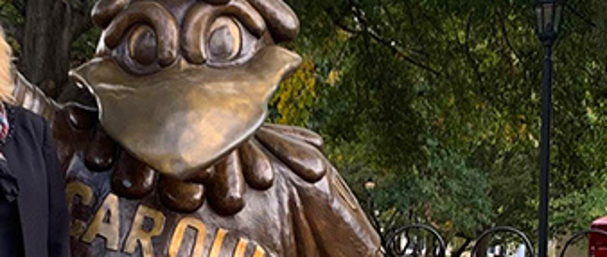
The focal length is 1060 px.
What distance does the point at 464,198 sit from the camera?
62.6ft

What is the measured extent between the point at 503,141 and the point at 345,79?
159 inches

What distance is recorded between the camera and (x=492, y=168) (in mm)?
20362

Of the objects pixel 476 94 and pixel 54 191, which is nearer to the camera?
pixel 54 191

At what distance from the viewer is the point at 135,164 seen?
2.09 m

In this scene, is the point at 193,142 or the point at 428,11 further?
the point at 428,11

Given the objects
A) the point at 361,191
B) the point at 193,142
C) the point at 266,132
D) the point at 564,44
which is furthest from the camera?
the point at 361,191

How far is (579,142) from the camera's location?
11.5 meters

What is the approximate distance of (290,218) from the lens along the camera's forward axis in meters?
2.26

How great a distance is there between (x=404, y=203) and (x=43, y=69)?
33.7ft

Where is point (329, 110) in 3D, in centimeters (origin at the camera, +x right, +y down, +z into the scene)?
(31, -22, 1337)

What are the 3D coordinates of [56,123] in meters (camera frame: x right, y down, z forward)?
(-0.53, -0.01, 2.22)

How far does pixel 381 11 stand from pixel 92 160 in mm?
9123

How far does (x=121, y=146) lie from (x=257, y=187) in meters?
0.33

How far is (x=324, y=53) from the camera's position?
12086 millimetres

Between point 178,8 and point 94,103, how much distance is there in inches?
12.7

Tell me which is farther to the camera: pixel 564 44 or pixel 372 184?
pixel 372 184

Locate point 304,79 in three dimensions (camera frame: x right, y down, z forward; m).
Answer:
(0.00, -0.59, 13.09)

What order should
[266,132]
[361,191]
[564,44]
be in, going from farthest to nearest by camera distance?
[361,191] > [564,44] > [266,132]

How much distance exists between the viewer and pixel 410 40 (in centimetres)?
1148

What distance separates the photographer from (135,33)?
2.13 metres

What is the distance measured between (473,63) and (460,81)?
0.35 metres

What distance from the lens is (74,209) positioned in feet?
6.95
